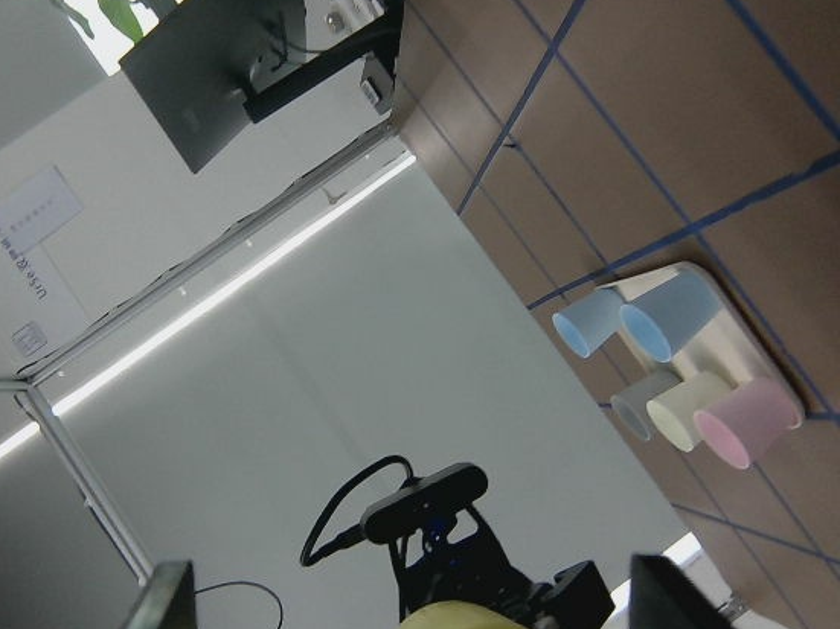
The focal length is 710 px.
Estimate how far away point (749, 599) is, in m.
1.363
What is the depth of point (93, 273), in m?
2.537
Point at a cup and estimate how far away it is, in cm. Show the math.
Pixel: (665, 317)
Edge pixels: (637, 342), (701, 278)
Apparent size = √((701 − 637)² + (342 − 278)²) = 91 px
Actual size ≈ 10.2 cm
Depth = focal length × actual size ÷ apparent size = 710 × 10.2 ÷ 91 = 79.6 cm
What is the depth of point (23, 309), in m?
2.513
